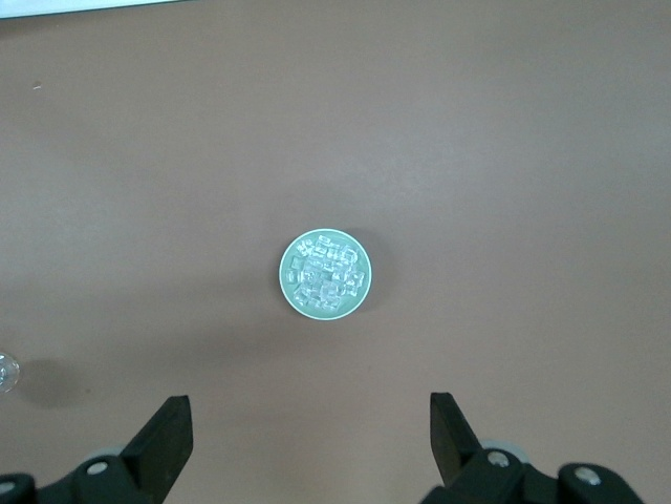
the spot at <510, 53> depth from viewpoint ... 61.7 cm
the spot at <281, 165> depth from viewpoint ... 63.1 cm
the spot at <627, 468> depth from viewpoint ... 67.8 cm
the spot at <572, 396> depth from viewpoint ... 66.6 cm
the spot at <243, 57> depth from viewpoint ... 61.7 cm
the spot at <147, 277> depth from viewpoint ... 64.6 cm
